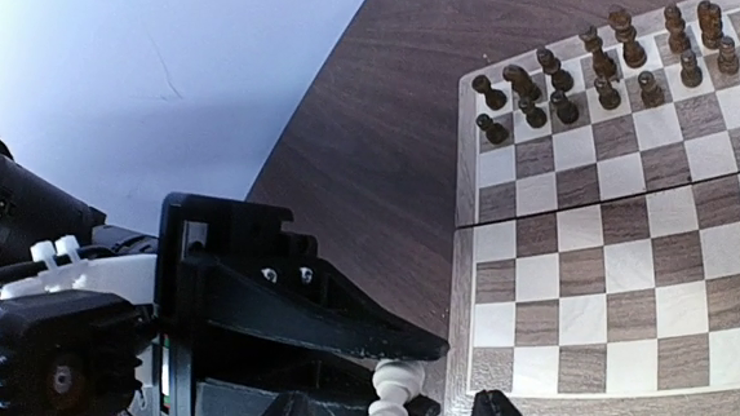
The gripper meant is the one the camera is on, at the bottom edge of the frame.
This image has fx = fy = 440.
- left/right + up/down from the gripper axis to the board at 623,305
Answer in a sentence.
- The alignment correction needed for the board at 623,305 in the gripper's frame is 0.138 m right and 0.070 m down.
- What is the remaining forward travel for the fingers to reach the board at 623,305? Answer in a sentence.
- In the gripper's forward direction, the gap from the tips to the board at 623,305 measures 0.113 m.
